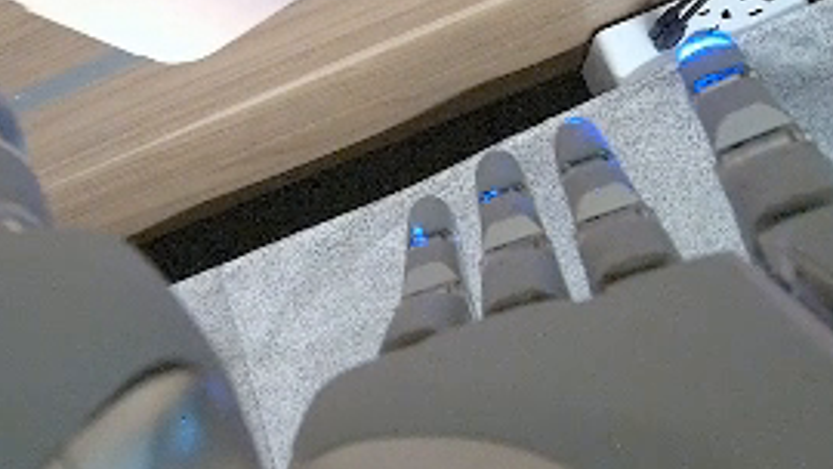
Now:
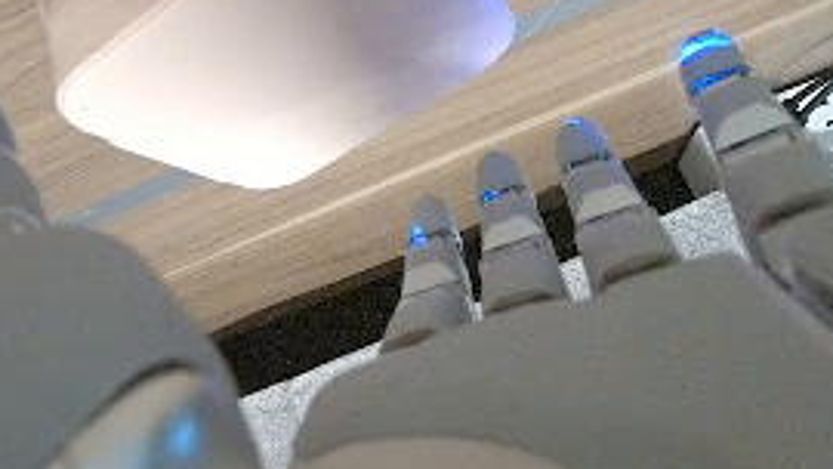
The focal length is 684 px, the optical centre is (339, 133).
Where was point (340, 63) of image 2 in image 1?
out of view
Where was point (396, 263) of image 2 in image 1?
[322, 161]
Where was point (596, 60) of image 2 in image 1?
out of view
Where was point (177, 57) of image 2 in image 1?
out of view
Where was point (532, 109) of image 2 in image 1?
[437, 10]
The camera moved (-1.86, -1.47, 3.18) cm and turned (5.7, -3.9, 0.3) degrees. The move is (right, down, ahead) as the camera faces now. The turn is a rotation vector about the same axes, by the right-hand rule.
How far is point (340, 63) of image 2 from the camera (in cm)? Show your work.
Same point in image 1: out of view, so can't triangulate
Depth ≈ 17.0 cm
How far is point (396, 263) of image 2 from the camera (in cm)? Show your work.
Same point in image 1: (322, 161)
Lens distortion: small, but non-square pixels can throw off triangulation
Depth ≈ 51.9 cm
